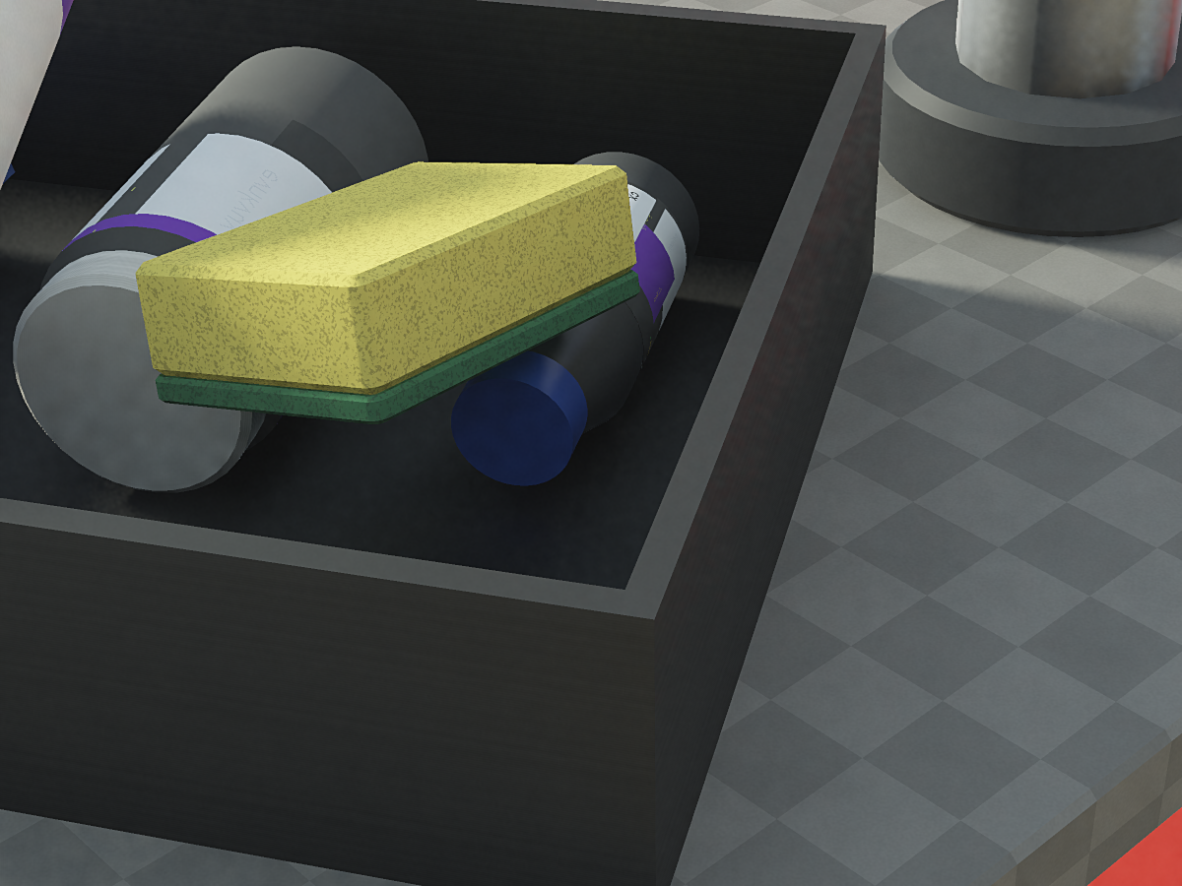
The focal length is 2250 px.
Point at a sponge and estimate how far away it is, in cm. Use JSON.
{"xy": [388, 288], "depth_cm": 44.9}
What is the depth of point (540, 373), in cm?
52.4
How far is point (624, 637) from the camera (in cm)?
39.1
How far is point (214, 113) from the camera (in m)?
0.577
